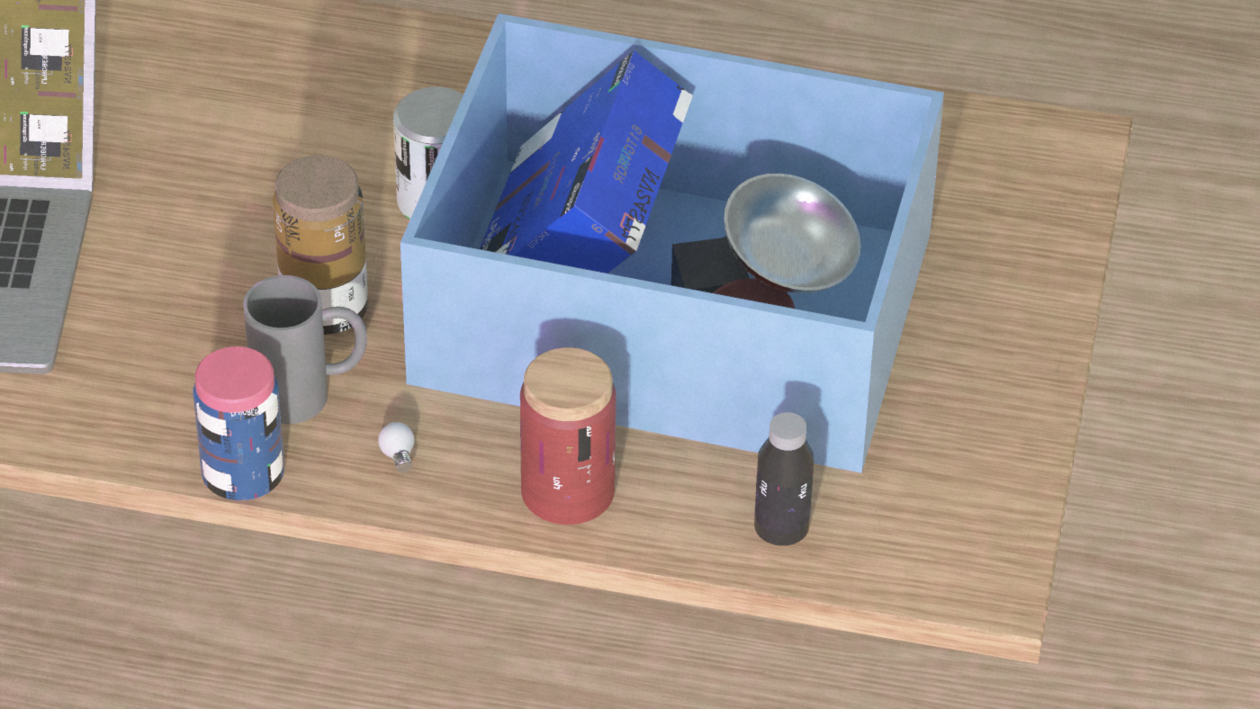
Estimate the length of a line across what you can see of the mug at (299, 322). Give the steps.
Actual size ~ 10.0 cm
Endpoints: (278, 275), (326, 381)
Size in the image = sqrt((326 - 278)**2 + (381 - 275)**2) = 116 px
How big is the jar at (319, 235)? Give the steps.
Actual size ~ 13.5 cm
Endpoints: (315, 155), (323, 309)
Size in the image = sqrt((323 - 315)**2 + (309 - 155)**2) = 154 px
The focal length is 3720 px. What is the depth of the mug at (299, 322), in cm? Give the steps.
Depth = focal length * actual size / size in the image = 3720 * 10.0 / 116 = 320.7 cm
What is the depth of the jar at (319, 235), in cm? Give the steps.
Depth = focal length * actual size / size in the image = 3720 * 13.5 / 154 = 326.1 cm
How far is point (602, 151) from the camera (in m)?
3.15
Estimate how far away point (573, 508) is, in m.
3.07
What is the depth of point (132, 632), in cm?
397.5
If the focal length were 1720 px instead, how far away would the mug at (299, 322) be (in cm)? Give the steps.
Depth = focal length * actual size / size in the image = 1720 * 10.0 / 116 = 148.3 cm
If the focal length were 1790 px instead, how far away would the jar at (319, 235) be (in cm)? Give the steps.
Depth = focal length * actual size / size in the image = 1790 * 13.5 / 154 = 156.9 cm
